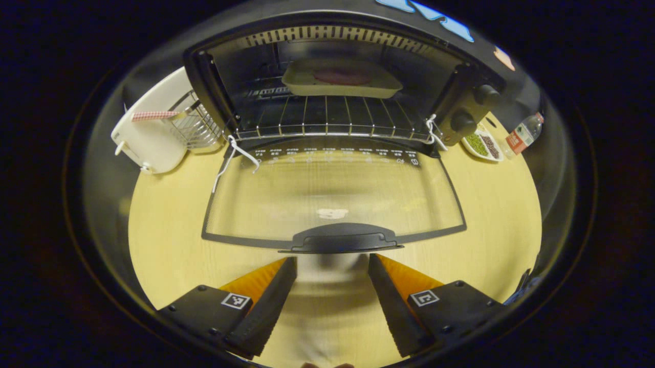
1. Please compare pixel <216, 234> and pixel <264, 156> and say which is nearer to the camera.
The nearer one is pixel <216, 234>.
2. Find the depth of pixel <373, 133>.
Approximately 0.198 m.
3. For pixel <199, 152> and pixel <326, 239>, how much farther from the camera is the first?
That's about 0.048 m.
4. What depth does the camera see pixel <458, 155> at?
Depth: 0.224 m.
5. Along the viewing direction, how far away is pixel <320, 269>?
Its depth is about 0.153 m.
